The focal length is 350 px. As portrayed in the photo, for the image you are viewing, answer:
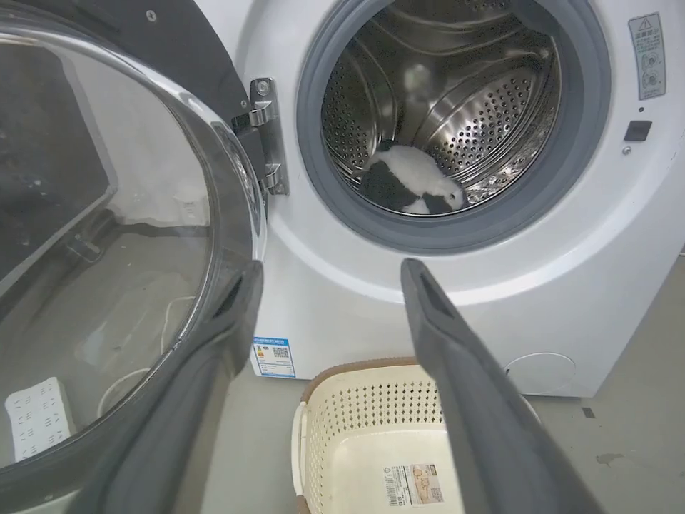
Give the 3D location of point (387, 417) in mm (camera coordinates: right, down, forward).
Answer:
(76, 271, 590)

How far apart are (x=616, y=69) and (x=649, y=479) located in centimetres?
58.7

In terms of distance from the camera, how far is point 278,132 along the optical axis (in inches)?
16.07

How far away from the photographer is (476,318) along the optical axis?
1.693 ft

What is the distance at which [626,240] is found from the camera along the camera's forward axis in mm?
417

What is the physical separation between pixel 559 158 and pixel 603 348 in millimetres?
316

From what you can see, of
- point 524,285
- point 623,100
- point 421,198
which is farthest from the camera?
point 421,198

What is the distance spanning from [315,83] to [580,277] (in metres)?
0.41

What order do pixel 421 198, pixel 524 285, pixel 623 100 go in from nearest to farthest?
pixel 623 100, pixel 524 285, pixel 421 198

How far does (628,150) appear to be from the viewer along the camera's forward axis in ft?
1.23

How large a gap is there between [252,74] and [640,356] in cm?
86.8

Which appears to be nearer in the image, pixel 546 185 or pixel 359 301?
pixel 546 185

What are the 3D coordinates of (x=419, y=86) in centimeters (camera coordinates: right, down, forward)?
(15.8, -34.9, 70.0)

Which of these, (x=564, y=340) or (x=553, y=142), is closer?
(x=553, y=142)

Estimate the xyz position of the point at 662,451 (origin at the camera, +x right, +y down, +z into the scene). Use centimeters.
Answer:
(51.5, 31.3, 54.3)

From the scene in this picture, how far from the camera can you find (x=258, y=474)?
1.815ft

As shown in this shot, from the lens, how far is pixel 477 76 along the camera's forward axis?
2.181 ft

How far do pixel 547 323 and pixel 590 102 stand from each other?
0.997 feet

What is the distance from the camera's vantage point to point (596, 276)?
45.2 centimetres

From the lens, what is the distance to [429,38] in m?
0.63

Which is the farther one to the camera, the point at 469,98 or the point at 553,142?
the point at 469,98

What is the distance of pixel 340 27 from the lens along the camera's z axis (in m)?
0.34

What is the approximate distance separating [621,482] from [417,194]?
21.65 inches
